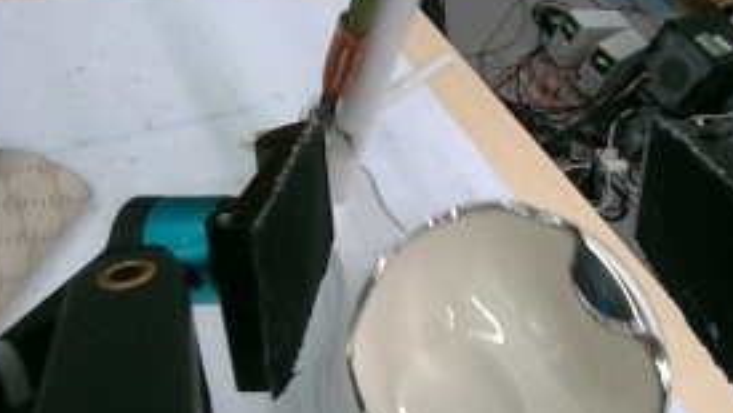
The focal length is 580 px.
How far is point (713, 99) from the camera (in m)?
1.492
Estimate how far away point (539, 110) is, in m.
1.650
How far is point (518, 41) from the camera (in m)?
1.856
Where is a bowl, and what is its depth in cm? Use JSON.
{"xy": [507, 361], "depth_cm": 29.4}
